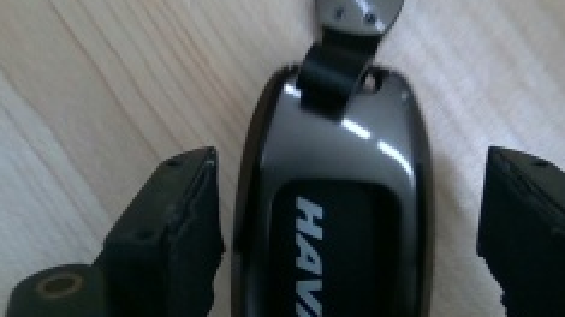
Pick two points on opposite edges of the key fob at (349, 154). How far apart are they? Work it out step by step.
Physical size ≈ 3.6 cm
Endpoints: (246, 154), (429, 154)
Size in pixels = 429 - 246 = 183 px
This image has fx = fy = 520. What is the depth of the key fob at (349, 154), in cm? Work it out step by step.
Depth = focal length · physical size / size in pixels = 520 · 3.6 / 183 = 10.2 cm
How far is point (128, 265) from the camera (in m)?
0.068
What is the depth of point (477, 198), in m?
0.121
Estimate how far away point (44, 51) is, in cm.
12.3
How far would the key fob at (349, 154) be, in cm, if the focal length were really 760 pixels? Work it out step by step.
Depth = focal length · physical size / size in pixels = 760 · 3.6 / 183 = 15.0 cm
